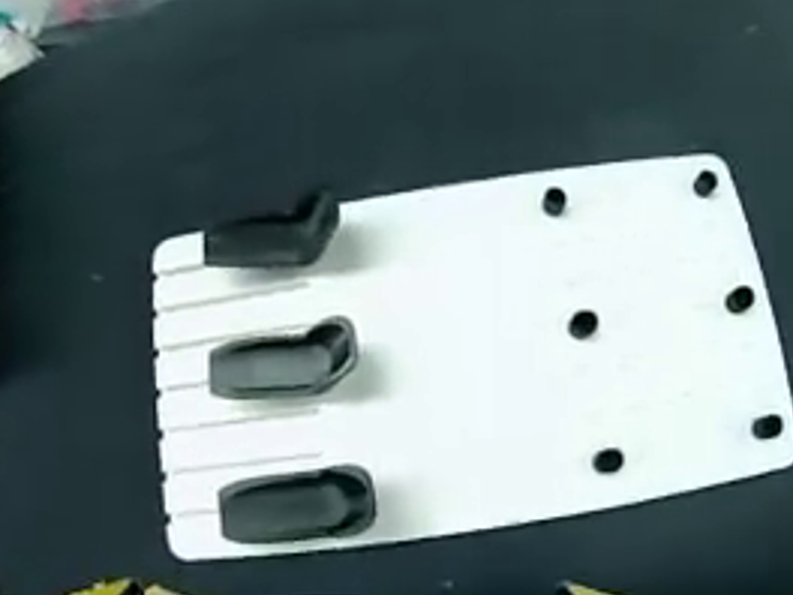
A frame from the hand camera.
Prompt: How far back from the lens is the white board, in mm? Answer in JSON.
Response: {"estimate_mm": 273}

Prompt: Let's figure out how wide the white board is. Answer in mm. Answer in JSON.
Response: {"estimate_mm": 158}

